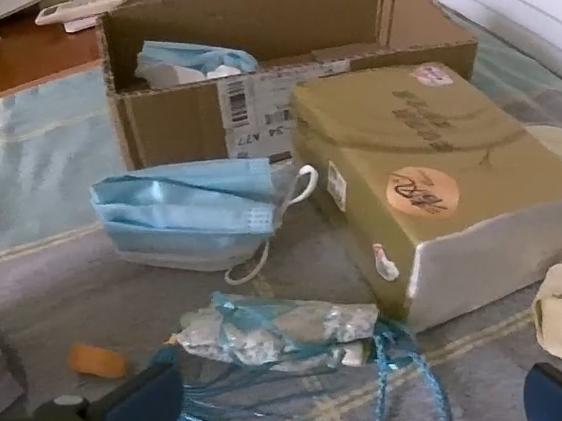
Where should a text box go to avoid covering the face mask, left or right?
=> Right
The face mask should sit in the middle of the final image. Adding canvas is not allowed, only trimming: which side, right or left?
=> Right
